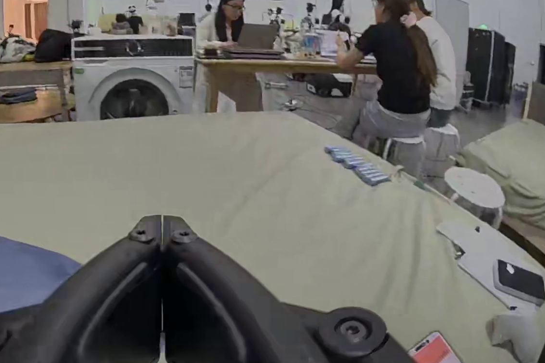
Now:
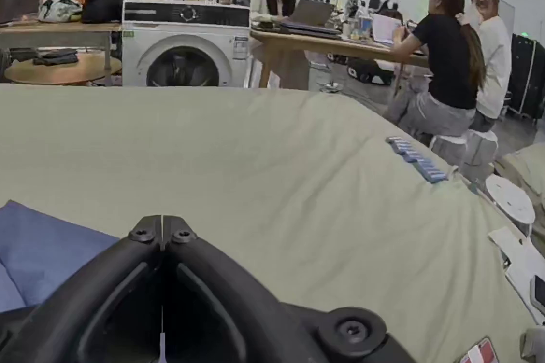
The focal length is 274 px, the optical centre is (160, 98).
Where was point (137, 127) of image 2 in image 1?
[81, 157]
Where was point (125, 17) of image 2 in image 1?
[75, 55]
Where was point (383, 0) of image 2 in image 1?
[335, 15]
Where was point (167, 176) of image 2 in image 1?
[102, 199]
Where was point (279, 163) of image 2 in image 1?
[209, 180]
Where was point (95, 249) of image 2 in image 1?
[33, 260]
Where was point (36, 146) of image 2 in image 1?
out of view
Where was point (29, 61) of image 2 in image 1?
out of view
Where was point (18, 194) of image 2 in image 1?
out of view
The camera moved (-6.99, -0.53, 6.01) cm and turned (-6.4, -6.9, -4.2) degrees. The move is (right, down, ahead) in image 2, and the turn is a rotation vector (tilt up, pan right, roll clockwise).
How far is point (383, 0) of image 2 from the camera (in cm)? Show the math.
In image 1: (335, 15)
Lens distortion: too large to triangulate
Depth by eye ≈ 284.3 cm
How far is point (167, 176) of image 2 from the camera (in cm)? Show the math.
In image 1: (102, 199)
Lens distortion: too large to triangulate
Depth by eye ≈ 43.6 cm
